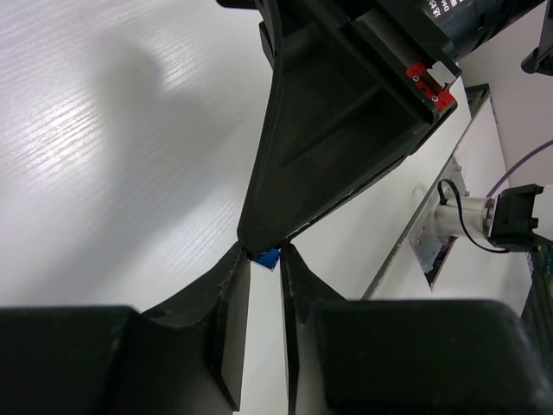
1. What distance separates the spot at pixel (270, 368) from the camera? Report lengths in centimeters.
~35.2 centimeters
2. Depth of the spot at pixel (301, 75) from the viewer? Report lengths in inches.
~5.5 inches
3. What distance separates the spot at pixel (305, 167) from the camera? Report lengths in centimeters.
~13.2 centimeters
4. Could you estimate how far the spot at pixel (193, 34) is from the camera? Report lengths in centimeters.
~28.0 centimeters
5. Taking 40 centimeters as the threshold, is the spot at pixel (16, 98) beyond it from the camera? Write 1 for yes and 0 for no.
0
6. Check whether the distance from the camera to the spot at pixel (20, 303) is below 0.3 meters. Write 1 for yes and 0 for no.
1
